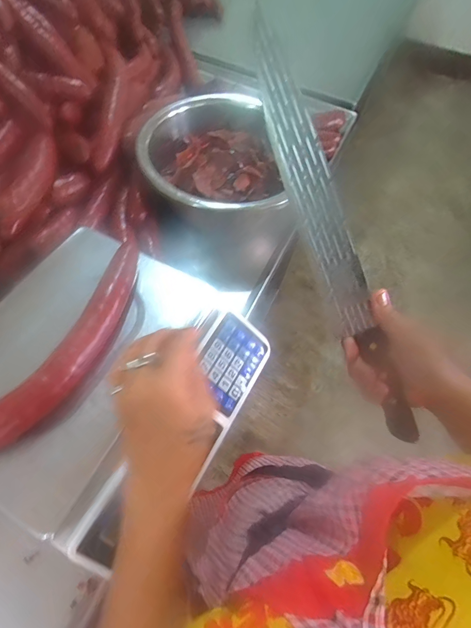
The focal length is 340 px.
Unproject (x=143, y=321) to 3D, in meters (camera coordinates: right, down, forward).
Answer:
(-0.112, 0.010, 0.405)

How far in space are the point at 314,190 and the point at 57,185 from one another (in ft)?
1.325

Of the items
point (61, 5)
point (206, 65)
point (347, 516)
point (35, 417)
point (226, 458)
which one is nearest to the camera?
point (347, 516)

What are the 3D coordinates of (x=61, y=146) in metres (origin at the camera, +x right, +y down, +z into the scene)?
(-0.274, -0.258, 0.536)

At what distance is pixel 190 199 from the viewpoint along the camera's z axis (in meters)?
0.526

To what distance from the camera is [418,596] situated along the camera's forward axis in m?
0.185

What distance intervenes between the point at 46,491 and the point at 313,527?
0.808 feet

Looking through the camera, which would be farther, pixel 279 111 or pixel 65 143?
pixel 65 143

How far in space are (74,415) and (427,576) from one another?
312 millimetres

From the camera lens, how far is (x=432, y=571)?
0.193 meters

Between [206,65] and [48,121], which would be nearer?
[48,121]

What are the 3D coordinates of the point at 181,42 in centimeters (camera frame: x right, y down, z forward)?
(-13.4, -63.5, 85.3)

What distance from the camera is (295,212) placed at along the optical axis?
338 mm

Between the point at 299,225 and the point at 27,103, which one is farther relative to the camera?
the point at 27,103

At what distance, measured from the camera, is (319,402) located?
143.4cm

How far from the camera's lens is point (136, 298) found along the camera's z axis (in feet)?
1.369

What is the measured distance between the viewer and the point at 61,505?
30.6 centimetres

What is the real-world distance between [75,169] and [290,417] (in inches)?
44.44

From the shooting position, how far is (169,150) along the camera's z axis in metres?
0.645

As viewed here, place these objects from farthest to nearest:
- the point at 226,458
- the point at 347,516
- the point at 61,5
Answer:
1. the point at 226,458
2. the point at 61,5
3. the point at 347,516

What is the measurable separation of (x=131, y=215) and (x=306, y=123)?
34.6cm

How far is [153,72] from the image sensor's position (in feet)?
2.662

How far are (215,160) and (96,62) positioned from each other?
27.4 cm
